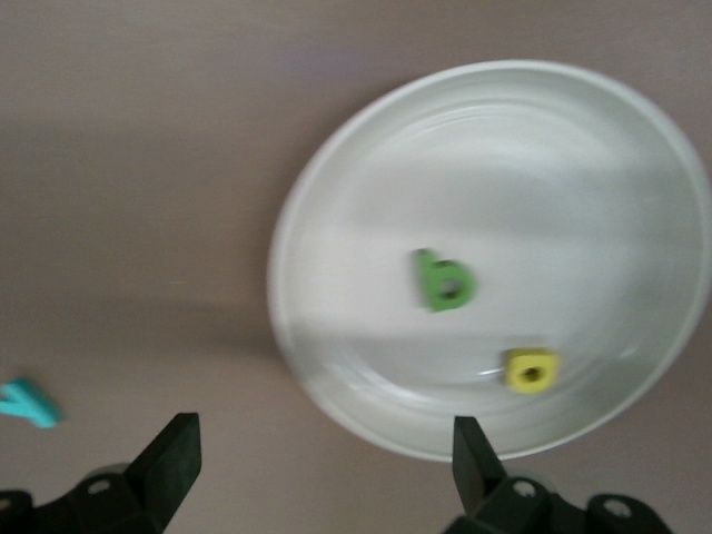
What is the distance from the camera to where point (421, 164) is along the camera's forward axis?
200mm

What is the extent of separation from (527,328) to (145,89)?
22.3cm

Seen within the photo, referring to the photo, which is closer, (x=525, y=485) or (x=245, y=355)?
(x=525, y=485)

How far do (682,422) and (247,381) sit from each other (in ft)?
0.856

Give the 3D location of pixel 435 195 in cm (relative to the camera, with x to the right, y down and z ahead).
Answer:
(3.7, -3.5, 20.6)

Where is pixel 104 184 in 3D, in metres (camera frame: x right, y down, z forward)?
(-0.125, -0.041, 0.209)

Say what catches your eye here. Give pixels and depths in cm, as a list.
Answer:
- beige plate (623, 145): 18.7 cm

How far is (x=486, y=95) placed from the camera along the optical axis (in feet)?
0.595

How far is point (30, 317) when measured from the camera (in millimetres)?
237

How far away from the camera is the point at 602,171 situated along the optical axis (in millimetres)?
198

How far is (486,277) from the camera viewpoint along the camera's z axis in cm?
22.1

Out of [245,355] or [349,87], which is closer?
[349,87]

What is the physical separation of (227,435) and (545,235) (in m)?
0.218

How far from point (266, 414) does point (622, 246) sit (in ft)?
0.708

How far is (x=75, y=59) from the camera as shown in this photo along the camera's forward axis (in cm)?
18.9

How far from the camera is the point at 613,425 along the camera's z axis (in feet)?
0.846

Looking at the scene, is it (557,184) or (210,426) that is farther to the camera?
(210,426)

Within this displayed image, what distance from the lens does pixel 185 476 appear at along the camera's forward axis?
0.134 metres
